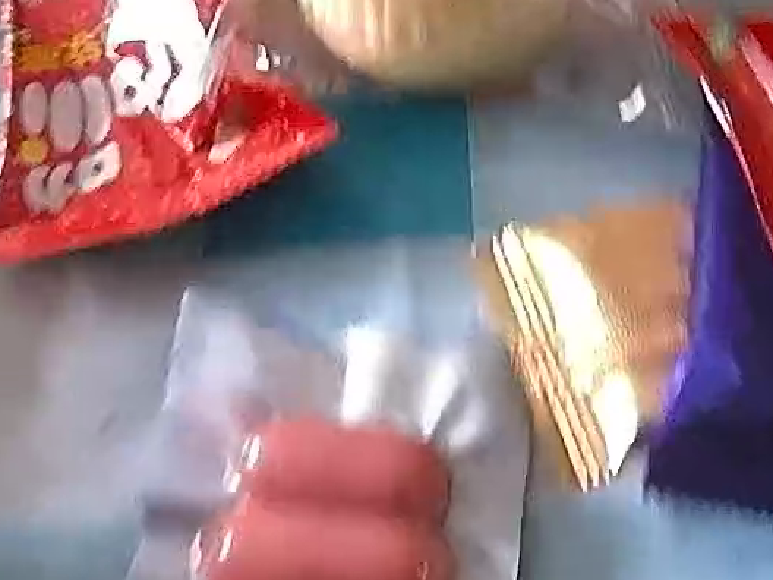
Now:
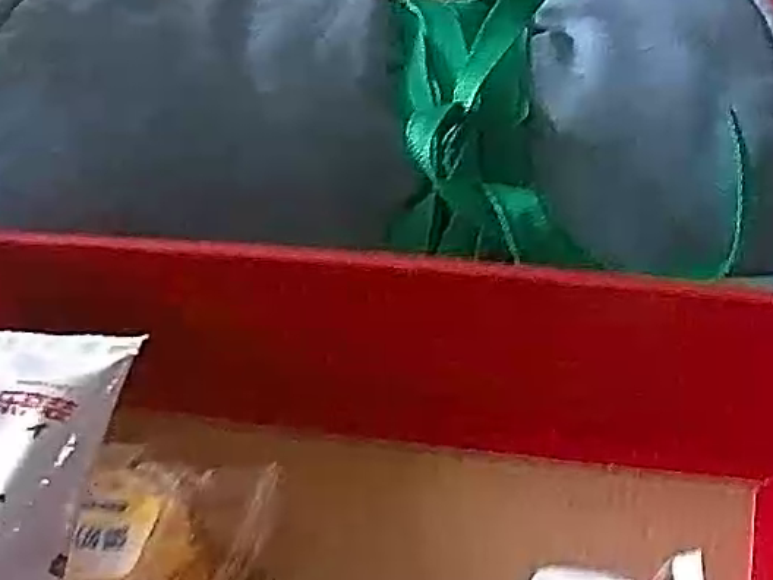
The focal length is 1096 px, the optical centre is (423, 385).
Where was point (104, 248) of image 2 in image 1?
out of view
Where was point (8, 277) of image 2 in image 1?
out of view
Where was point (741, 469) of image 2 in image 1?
out of view
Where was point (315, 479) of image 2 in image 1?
out of view
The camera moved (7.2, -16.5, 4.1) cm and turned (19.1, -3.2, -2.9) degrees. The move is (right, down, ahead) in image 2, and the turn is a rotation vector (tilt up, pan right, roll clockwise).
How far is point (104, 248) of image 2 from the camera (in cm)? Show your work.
Same point in image 1: out of view, so can't triangulate
Depth by eye ~ 34.0 cm
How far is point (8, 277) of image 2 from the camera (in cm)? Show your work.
Same point in image 1: out of view, so can't triangulate
Depth by eye ~ 35.6 cm
